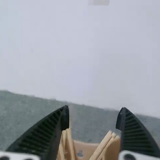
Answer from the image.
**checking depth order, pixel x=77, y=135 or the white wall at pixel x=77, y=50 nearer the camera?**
pixel x=77, y=135

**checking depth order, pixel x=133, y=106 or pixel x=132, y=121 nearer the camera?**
pixel x=132, y=121

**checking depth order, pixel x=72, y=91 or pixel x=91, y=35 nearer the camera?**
pixel x=91, y=35

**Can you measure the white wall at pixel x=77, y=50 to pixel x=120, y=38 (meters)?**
0.138

